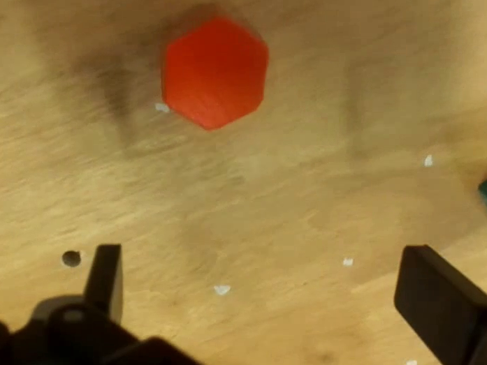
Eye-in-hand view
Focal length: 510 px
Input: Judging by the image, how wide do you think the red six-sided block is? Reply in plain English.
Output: The true width of the red six-sided block is 4 cm.
